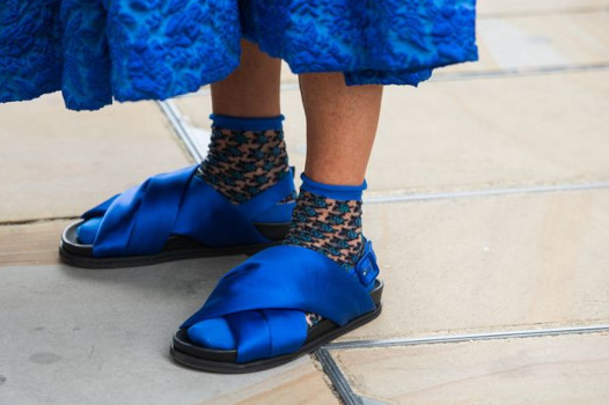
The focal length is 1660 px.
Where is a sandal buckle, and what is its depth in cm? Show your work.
Pixel: (367, 265)
Opposite edges: (367, 286), (368, 240)
Apparent size = sqrt((368 - 367)^2 + (286 - 240)^2) = 46 px
Actual size ≈ 4.8 cm
Depth = focal length * actual size / apparent size = 1660 * 4.8 / 46 = 173.2 cm
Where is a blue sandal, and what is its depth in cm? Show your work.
Pixel: (177, 222)
Opposite edges: (61, 238), (293, 206)
Apparent size = sqrt((293 - 61)^2 + (238 - 206)^2) = 234 px
Actual size ≈ 25.9 cm
Depth = focal length * actual size / apparent size = 1660 * 25.9 / 234 = 183.7 cm
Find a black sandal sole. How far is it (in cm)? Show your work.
Pixel: (166, 255)
Opposite edges: (59, 255), (284, 236)
Apparent size = sqrt((284 - 59)^2 + (255 - 236)^2) = 226 px
Actual size ≈ 25.2 cm
Depth = focal length * actual size / apparent size = 1660 * 25.2 / 226 = 185.1 cm
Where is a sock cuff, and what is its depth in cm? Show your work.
Pixel: (248, 123)
Opposite edges: (208, 117), (283, 124)
Apparent size = sqrt((283 - 208)^2 + (124 - 117)^2) = 75 px
Actual size ≈ 8.2 cm
Depth = focal length * actual size / apparent size = 1660 * 8.2 / 75 = 181.5 cm
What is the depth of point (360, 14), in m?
1.531
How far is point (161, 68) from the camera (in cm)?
147.8
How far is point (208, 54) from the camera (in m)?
1.520
